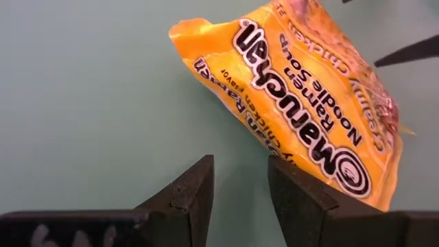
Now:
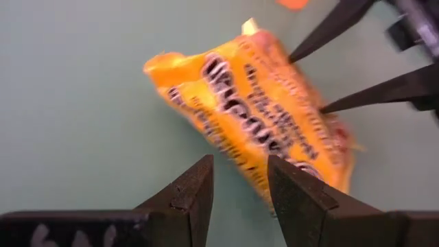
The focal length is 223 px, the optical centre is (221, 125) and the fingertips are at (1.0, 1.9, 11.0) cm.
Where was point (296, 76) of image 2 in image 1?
[340, 46]
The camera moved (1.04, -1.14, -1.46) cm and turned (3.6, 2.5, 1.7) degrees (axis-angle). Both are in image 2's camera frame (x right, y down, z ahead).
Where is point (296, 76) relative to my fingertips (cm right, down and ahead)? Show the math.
Same point in image 1: (340, 46)
Lens distortion: small
Without the rotation = (340, 46) rotated by (-3.6, -2.5, -1.7) degrees = (323, 60)
Parallax in x = 323 - 296 = 27 px
Pixels from centre = 323 - 221 = 102 px
Depth = (focal length * move right - pixels from centre * move ahead) / parallax = (223 * 1.04 - 102 * (-1.46)) / 27 = (231.92 - (-148.92)) / 27 = 380.84 / 27 = 14.1 cm
Right of the camera = (x - centre x) * depth / focal length = (296 - 221) * 14.1 / 223 = 4.7 cm
Down from the camera = (y - centre y) * depth / focal length = (76 - 125) * 14.1 / 223 = -3.1 cm
Offset = (right, down, depth) - fingertips = (4.7, -3.1, 14.1) - (1.0, 1.9, 11.0) = (3.7, -5.0, 3.1) cm
Would the fingertips close on that exact spot? no
